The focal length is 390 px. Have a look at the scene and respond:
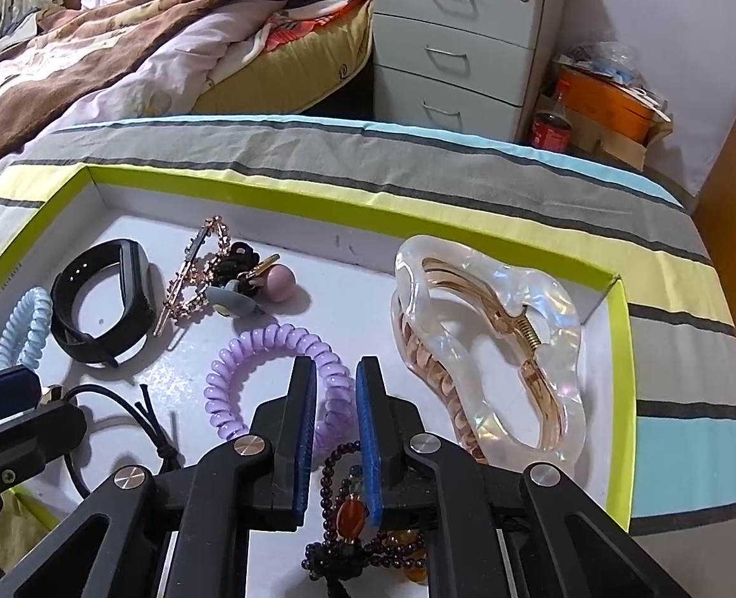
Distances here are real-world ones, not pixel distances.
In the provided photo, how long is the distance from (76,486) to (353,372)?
0.395 ft

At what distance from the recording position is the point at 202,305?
15.6cm

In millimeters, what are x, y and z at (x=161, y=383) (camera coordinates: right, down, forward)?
(-80, 35, 136)

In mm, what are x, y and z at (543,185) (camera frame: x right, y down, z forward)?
(108, -67, 214)

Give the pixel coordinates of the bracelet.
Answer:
(355, 518)

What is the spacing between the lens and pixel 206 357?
144mm

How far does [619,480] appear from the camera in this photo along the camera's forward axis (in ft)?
0.307

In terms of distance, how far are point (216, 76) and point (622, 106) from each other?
0.959 meters

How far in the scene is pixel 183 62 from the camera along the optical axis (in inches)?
19.12

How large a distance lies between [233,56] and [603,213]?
692 millimetres

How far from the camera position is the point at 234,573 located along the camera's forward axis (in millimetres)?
48

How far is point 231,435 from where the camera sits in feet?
0.403

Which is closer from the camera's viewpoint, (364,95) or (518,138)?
(518,138)

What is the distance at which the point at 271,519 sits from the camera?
0.219 ft

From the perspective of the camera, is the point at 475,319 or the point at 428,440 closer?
the point at 428,440

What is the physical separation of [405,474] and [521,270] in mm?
77

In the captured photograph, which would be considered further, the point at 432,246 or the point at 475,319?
the point at 475,319

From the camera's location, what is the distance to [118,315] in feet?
0.498
